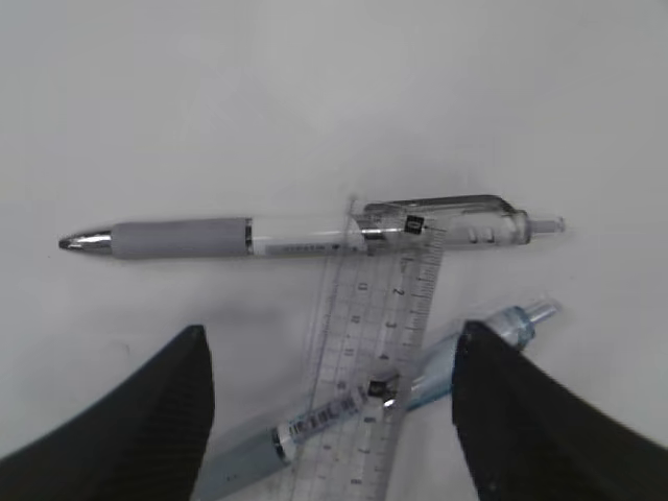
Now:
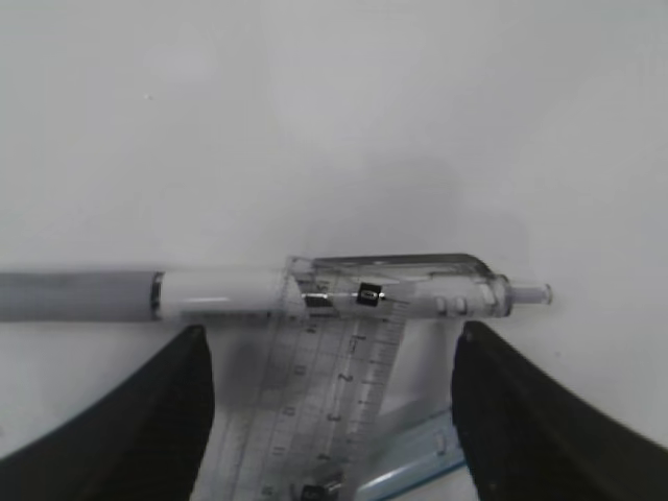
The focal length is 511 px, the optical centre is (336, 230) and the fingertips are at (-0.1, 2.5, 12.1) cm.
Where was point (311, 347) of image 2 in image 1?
[370, 268]
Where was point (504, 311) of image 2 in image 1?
[525, 239]
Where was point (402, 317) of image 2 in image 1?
[441, 243]
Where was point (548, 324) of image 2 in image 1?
[562, 249]
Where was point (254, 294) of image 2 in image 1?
[322, 232]
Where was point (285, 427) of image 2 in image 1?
[353, 332]
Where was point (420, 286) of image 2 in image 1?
[454, 220]
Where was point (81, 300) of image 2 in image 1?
[193, 239]
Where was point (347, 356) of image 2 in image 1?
[399, 275]
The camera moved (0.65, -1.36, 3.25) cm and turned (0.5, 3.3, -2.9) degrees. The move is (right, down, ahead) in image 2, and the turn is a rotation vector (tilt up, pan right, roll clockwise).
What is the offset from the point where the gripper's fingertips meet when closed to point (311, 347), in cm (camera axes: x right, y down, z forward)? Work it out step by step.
Match in image 1: (370, 268)
Lens distortion: small
With the camera's turn undone = (370, 268) rotated by (-0.5, -3.3, 2.9) degrees = (338, 273)
Parallax in y = 273 - 347 = -74 px
Pixels from centre = 273 - 230 = 43 px
Depth = (focal length · move down - pixels from centre · move ahead) / parallax = (511 · (-1.36) - 43 · 3.25) / (-74) = (-694.96 - 139.75) / (-74) = -834.71 / (-74) = 11.3 cm
Right of the camera = (x - centre x) · depth / focal length = (311 - 336) · 11.3 / 511 = -0.6 cm
Down from the camera = (y - centre y) · depth / focal length = (347 - 230) · 11.3 / 511 = 2.6 cm
Offset = (right, down, depth) - fingertips = (-0.6, 2.6, 11.3) - (-0.1, 2.5, 12.1) = (-0.5, 0.1, -0.8) cm
Between the fingers? yes
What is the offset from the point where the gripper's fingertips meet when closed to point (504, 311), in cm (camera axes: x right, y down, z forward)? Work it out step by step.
Match in image 1: (525, 239)
Lens distortion: small
With the camera's turn undone = (525, 239) rotated by (-0.5, -3.3, 2.9) degrees = (491, 252)
Parallax in y = 252 - 311 = -59 px
Pixels from centre = 252 - 230 = 22 px
Depth = (focal length · move down - pixels from centre · move ahead) / parallax = (511 · (-1.36) - 22 · 3.25) / (-59) = (-694.96 - 71.5) / (-59) = -766.46 / (-59) = 13.0 cm
Right of the camera = (x - centre x) · depth / focal length = (504 - 336) · 13.0 / 511 = 4.3 cm
Down from the camera = (y - centre y) · depth / focal length = (311 - 230) · 13.0 / 511 = 2.1 cm
Offset = (right, down, depth) - fingertips = (4.3, 2.1, 13.0) - (-0.1, 2.5, 12.1) = (4.4, -0.4, 0.9) cm
Between the fingers? maybe
